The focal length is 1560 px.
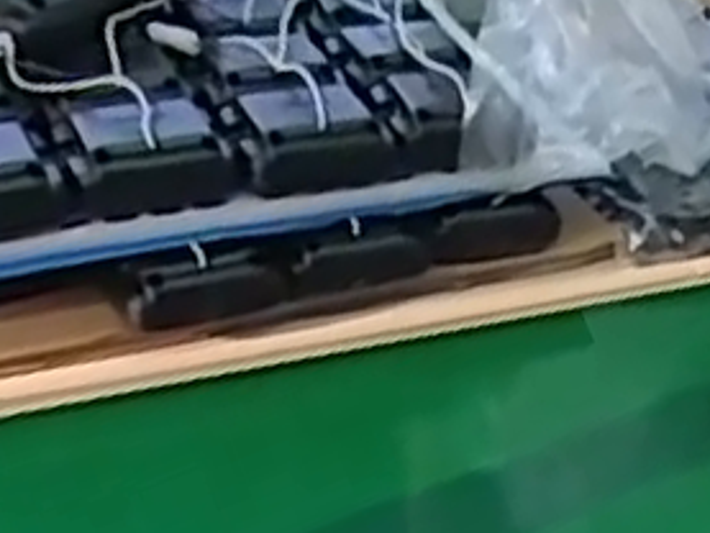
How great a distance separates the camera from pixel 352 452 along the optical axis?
860mm

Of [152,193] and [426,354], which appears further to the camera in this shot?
[426,354]

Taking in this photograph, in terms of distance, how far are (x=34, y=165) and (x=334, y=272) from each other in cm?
13.8

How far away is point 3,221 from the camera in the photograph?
2.282 ft

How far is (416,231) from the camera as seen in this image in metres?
0.756

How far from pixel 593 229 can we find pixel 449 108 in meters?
0.105

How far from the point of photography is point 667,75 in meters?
0.756

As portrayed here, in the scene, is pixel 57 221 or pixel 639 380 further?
pixel 639 380

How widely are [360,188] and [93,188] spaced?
0.131 m

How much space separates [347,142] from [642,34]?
151mm

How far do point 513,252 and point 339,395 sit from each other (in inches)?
5.40

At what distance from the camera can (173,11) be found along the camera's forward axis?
2.846 ft

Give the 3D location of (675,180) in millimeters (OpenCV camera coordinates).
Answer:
(166, -46, 806)

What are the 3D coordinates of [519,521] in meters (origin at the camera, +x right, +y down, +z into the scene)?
(0.093, 0.146, 0.889)

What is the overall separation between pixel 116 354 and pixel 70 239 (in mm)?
53

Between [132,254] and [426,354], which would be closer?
[132,254]

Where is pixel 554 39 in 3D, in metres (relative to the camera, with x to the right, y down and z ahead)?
(0.098, -0.112, 0.773)

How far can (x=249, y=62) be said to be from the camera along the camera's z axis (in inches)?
31.45

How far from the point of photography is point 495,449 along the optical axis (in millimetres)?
869

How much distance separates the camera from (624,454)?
35.18 inches

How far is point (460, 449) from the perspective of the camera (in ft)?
2.844
